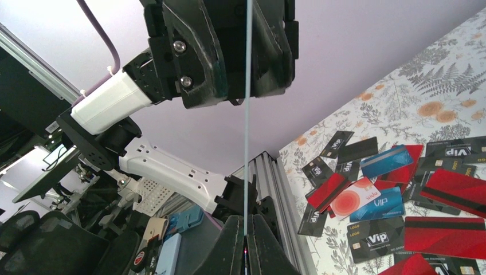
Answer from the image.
Operator: The black card at x=311, y=228 or the red credit card at x=438, y=235, farther from camera?
Robot: black card
Operator: 21 millimetres: is the black card at x=311, y=228 wider than that?
Robot: yes
